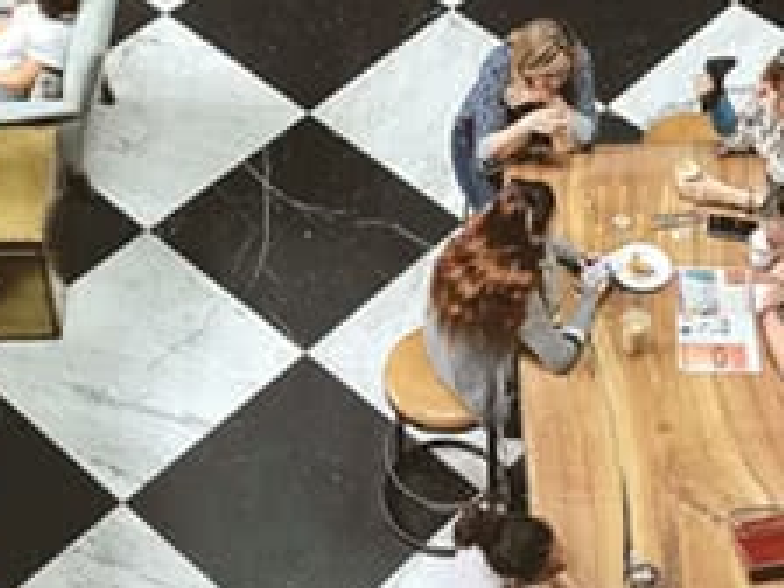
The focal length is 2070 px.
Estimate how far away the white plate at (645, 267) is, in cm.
515.2
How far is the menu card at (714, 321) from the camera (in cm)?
504.7
